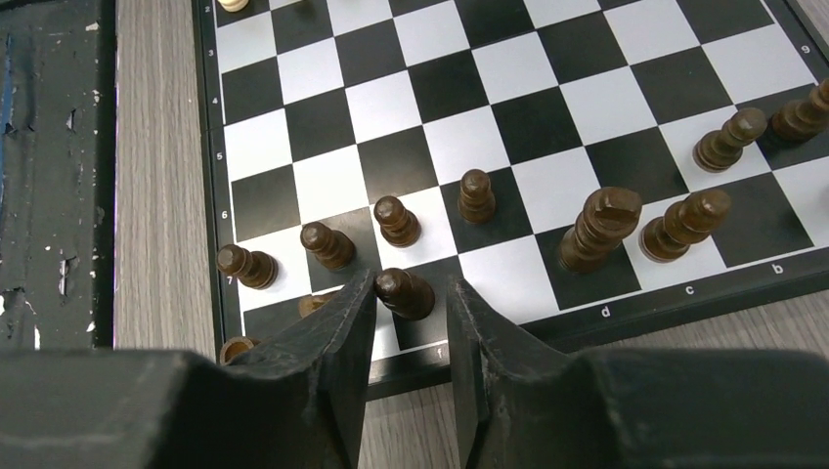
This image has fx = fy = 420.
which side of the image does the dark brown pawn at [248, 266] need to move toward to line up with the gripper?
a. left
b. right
b
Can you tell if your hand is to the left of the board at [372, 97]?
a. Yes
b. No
b
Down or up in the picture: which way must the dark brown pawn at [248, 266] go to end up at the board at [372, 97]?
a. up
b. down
a
